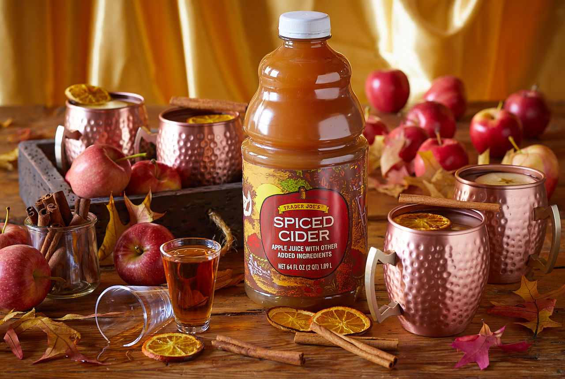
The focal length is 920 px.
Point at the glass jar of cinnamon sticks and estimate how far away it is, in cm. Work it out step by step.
Position in the image: (65, 243)
Endpoints: (50, 193), (82, 294)
Size in pixels = sqrt((82 - 50)^2 + (294 - 193)^2) = 106 px
Real size: about 10.0 cm
Depth = focal length * real size / size in pixels = 920 * 10.0 / 106 = 86.8 cm
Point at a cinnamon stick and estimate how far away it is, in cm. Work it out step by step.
Position in the image: (365, 339)
Endpoints: (294, 338), (397, 344)
Size in pixels = sqrt((397 - 294)^2 + (344 - 338)^2) = 103 px
Real size: about 8.8 cm
Depth = focal length * real size / size in pixels = 920 * 8.8 / 103 = 78.6 cm
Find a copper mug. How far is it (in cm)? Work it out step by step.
Position in the image: (431, 272)
Endpoints: (399, 320), (473, 210)
Size in pixels = sqrt((473 - 399)^2 + (320 - 210)^2) = 133 px
Real size: about 11.3 cm
Depth = focal length * real size / size in pixels = 920 * 11.3 / 133 = 78.2 cm
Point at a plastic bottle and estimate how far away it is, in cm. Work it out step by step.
Position in the image: (305, 174)
Endpoints: (305, 11), (305, 308)
Size in pixels = 308 - 11 = 297 px
Real size: about 26.2 cm
Depth = focal length * real size / size in pixels = 920 * 26.2 / 297 = 81.2 cm
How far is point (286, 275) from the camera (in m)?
0.83
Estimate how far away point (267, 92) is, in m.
0.82
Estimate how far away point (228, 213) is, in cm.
99.6
